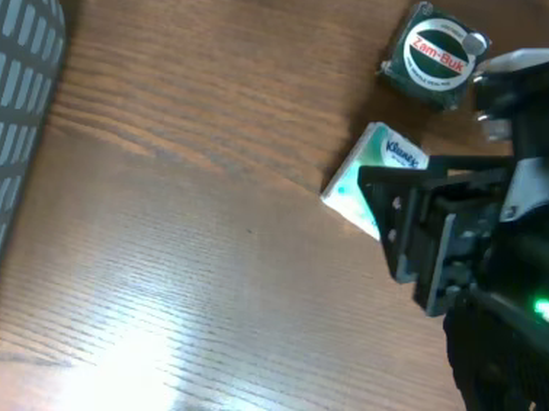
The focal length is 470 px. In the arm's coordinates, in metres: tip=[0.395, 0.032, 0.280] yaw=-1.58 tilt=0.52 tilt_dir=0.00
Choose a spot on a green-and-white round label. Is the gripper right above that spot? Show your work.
Green-and-white round label: at (437, 60)
Spot straight below the gripper: (213, 216)
Error right in the picture ≈ 0.171 m
Error up in the picture ≈ 0.123 m
Picture right, in the arm's axes = (cos(yaw), sin(yaw)) = (cos(-1.58), sin(-1.58)) = (-0.009, -1.000)
Picture up, in the arm's axes = (-sin(yaw), cos(yaw)) = (1.000, -0.009)
Move = error right × picture right + error up × picture up = 0.171 × (-0.009, -1.000) + 0.123 × (1.000, -0.009) = (0.121, -0.172) m
New position = tip + move = (0.395, 0.032) + (0.121, -0.172) = (0.516, -0.140) m
Distance to move = √(0.121² + (-0.172)²) = 0.210 m
Lined up (within 0.02 m)? 0.210 ≥ 0.02, so no
